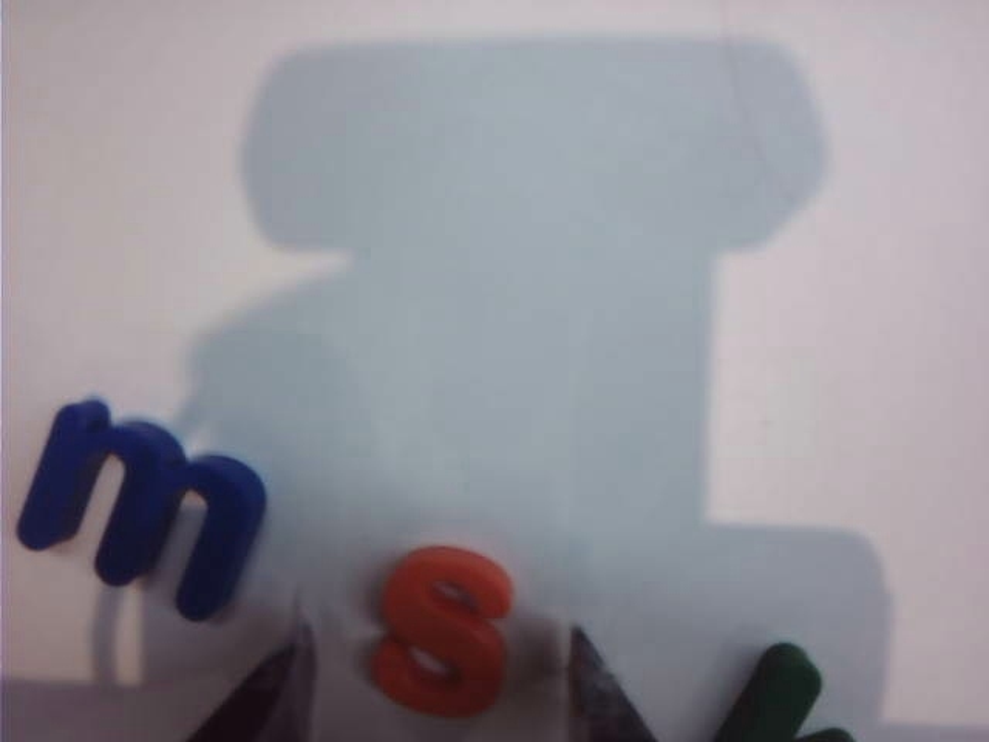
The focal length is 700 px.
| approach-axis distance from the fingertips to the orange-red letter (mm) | 10 |
